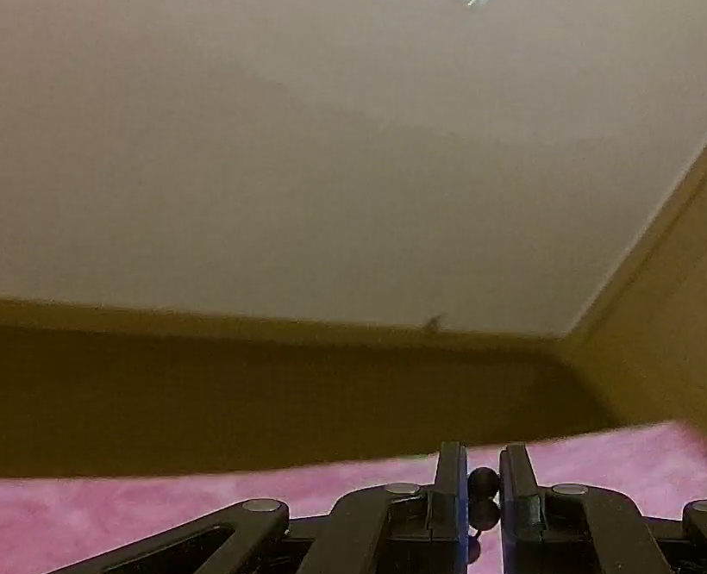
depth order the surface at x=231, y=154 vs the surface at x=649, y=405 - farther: The surface at x=649, y=405
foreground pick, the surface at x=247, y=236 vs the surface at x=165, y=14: The surface at x=165, y=14
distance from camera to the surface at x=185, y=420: 1.4 m
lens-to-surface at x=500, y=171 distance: 1.7 m
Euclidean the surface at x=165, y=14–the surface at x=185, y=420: 0.8 m
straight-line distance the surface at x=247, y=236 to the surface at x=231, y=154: 0.2 m
